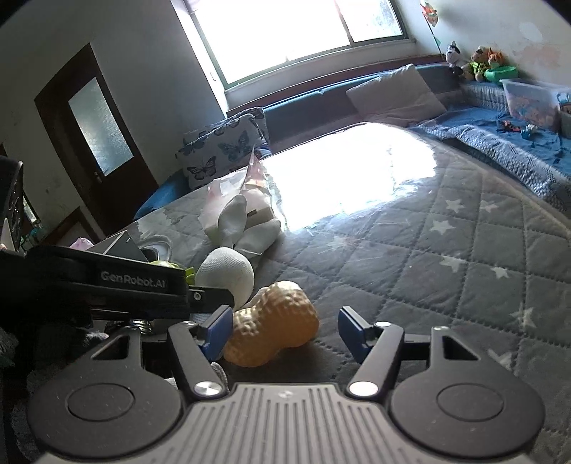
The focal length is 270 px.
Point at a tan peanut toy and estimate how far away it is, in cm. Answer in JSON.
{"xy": [273, 328], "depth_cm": 15.4}
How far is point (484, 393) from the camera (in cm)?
4.3
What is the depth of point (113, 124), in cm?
194.8
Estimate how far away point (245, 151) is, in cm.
156.1
